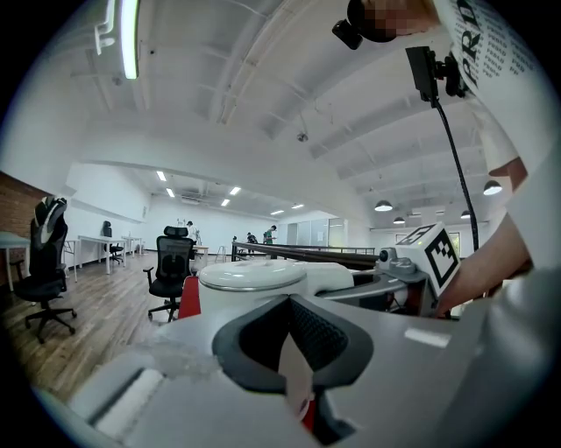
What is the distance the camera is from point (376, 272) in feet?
0.537

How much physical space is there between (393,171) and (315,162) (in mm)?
2505

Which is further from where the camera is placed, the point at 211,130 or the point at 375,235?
the point at 375,235

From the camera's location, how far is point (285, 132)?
102.64 inches

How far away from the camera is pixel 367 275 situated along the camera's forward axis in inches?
6.72

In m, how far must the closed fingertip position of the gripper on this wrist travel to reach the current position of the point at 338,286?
0.064

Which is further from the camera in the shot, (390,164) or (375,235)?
(375,235)

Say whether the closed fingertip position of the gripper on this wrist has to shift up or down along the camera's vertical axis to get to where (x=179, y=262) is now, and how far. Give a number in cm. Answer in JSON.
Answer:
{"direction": "down", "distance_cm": 40.3}

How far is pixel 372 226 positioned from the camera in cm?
526.9

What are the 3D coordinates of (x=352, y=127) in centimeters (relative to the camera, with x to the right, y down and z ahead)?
(155.2, -222.5, 229.9)

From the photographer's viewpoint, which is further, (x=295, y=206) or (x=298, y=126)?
(x=295, y=206)

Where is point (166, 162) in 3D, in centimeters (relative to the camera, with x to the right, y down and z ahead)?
(-189.9, -107.2, 161.2)

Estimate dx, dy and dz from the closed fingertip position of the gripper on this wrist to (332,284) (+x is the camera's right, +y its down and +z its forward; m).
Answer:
(0.048, 0.011, 0.026)

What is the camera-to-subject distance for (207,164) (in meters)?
2.007

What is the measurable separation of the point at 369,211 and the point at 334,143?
13.084 ft

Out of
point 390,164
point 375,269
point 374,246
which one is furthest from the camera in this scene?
point 374,246

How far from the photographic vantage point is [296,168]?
3.154 metres

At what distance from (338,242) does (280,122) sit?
172.59 inches

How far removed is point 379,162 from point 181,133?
4.773 m

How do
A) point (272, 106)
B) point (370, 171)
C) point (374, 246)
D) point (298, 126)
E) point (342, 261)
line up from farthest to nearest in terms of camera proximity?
point (374, 246), point (370, 171), point (298, 126), point (272, 106), point (342, 261)

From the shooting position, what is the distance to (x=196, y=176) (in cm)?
198.3

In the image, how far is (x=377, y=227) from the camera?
508.4 cm

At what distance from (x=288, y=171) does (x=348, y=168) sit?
2227 millimetres

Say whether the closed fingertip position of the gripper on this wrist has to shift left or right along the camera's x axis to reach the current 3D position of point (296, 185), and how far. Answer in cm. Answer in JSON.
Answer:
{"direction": "right", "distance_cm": 34.4}

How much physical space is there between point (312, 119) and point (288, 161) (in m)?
1.097

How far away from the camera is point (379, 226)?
5022mm

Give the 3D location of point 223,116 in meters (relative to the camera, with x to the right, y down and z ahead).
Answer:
(-1.118, -2.098, 1.932)
